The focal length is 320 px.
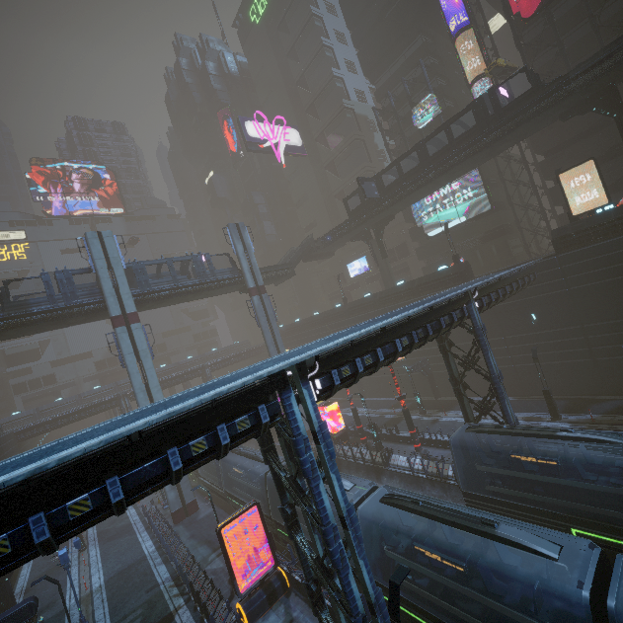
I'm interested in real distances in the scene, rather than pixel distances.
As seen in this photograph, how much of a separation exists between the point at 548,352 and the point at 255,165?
245 feet

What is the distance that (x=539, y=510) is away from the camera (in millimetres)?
14021

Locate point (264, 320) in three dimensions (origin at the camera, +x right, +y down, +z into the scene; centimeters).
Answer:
(-552, 104, 3710)

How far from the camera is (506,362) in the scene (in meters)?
30.6

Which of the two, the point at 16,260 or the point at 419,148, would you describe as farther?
the point at 16,260

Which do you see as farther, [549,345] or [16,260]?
[16,260]

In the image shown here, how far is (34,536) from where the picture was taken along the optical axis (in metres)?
6.32

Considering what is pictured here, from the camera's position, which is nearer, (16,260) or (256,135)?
(256,135)

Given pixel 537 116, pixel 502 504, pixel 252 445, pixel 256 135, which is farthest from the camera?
pixel 256 135

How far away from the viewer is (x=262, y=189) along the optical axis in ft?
260

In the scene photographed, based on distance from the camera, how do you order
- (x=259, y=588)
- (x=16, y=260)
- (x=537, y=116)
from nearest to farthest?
(x=259, y=588)
(x=537, y=116)
(x=16, y=260)

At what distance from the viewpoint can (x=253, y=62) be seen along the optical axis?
71351 mm

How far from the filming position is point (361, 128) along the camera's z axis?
5730 centimetres

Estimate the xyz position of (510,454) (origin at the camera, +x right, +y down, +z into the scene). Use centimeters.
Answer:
(925, 663, 1459)

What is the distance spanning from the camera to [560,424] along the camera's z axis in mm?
23598

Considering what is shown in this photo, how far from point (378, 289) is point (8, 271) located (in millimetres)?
86887

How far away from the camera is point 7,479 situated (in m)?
5.90

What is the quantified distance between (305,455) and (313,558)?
174 inches

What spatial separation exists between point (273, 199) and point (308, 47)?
30082 mm

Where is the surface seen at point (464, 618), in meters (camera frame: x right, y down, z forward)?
(4.96, 9.93, 10.21)

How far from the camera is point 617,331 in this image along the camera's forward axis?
23965mm

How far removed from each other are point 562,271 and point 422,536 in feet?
79.2

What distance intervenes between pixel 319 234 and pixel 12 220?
7621 cm
